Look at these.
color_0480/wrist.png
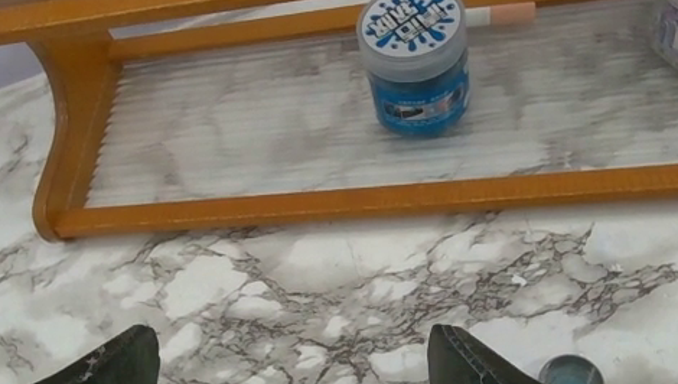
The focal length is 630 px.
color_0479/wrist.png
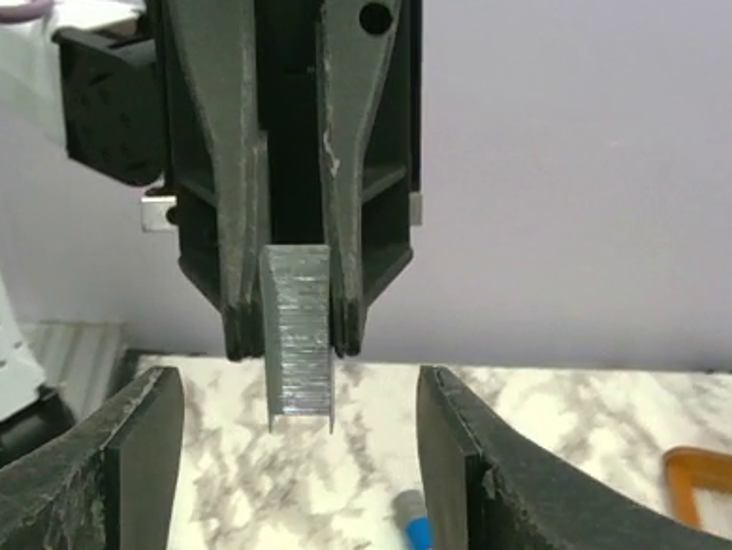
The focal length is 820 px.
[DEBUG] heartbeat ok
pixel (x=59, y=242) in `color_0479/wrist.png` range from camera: 83.9 cm
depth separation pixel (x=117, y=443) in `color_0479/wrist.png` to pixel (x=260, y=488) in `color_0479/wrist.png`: 62.4 cm
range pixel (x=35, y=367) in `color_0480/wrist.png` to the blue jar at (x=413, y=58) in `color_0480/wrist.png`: 31.1 cm
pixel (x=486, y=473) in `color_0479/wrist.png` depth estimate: 9.3 cm
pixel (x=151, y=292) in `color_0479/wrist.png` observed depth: 88.2 cm
